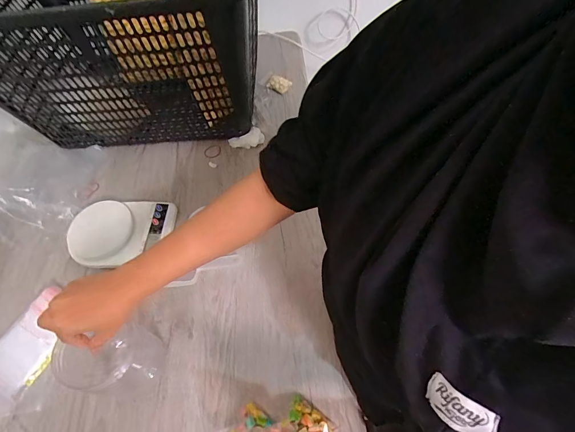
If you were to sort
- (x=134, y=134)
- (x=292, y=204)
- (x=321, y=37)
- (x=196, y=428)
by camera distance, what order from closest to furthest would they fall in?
(x=292, y=204)
(x=196, y=428)
(x=134, y=134)
(x=321, y=37)

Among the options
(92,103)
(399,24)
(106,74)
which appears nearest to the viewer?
(399,24)

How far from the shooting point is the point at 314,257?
545 millimetres

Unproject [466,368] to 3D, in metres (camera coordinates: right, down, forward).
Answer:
(0.100, 0.085, 0.179)

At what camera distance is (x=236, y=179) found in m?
0.667

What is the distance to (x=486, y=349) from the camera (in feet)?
0.573

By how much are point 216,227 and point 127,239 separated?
0.961 ft

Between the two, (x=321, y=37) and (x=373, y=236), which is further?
(x=321, y=37)

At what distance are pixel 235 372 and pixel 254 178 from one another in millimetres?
293

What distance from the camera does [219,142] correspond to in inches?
27.41

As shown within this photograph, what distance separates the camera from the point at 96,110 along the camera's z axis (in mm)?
589

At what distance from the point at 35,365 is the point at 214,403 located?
28.5 centimetres

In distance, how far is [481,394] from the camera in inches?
6.79

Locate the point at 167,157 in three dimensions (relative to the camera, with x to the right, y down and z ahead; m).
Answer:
(-0.251, -0.122, 0.670)

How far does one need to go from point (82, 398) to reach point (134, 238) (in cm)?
24.7

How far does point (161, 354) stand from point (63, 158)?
19.50 inches

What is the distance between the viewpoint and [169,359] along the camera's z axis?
0.482 meters

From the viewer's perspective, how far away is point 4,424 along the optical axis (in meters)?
0.451

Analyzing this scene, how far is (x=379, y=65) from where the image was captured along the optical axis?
237mm

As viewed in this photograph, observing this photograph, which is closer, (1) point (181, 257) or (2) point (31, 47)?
(1) point (181, 257)

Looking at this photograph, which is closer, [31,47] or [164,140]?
[31,47]

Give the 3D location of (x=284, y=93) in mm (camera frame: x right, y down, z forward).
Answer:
(-7, -287, 752)

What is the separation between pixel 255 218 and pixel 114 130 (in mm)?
451
